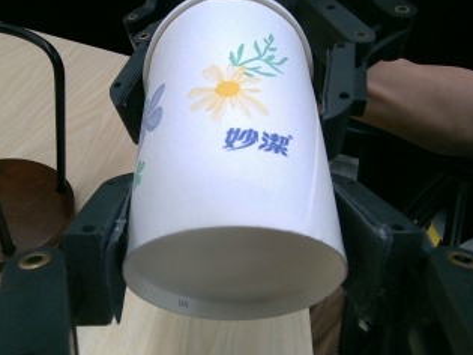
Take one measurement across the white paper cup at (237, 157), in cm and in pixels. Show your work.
Physical span ≈ 4.4 cm
Edge pixels: (138, 157), (326, 157)
Span in the image = 326 − 138 = 188 px
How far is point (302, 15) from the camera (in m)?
0.139
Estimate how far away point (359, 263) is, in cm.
7.0
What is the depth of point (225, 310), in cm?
8.7
